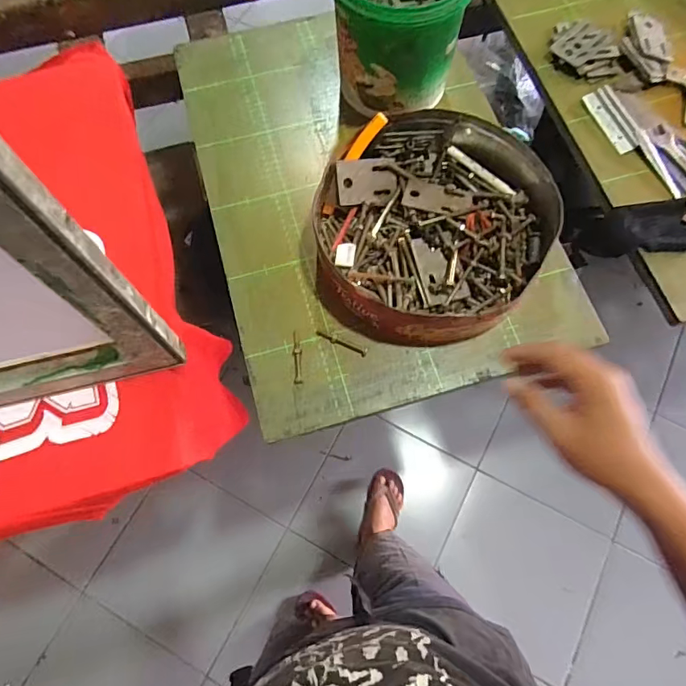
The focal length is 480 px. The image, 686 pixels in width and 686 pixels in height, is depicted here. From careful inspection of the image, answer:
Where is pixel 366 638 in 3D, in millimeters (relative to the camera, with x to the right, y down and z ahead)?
(19, 239, 387)

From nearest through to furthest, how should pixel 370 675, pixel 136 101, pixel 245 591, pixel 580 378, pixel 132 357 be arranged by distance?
1. pixel 370 675
2. pixel 580 378
3. pixel 132 357
4. pixel 136 101
5. pixel 245 591

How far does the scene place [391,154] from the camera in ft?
1.911

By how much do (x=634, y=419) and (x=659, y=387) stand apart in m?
1.402

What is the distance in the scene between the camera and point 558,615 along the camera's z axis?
1.241m

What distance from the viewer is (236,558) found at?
1.337 metres

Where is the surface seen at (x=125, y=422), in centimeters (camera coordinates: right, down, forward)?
(-23.2, 8.5, 50.9)

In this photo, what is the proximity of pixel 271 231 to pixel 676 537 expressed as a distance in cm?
49.3

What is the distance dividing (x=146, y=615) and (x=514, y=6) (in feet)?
5.190

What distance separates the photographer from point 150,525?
4.428 feet

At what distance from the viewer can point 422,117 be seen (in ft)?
1.870

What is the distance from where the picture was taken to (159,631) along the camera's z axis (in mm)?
1288

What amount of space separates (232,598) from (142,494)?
0.384 m

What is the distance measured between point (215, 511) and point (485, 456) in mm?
791

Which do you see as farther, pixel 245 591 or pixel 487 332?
pixel 245 591

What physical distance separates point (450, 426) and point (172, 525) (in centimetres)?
85.1

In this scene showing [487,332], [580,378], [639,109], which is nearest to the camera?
[580,378]

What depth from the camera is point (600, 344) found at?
1.765 feet

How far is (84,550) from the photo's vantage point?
1307mm

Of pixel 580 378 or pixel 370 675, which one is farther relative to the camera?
pixel 580 378

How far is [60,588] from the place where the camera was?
1285 millimetres

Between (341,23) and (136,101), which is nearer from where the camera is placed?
(341,23)

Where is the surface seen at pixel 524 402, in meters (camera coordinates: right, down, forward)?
(0.142, 0.047, 0.373)
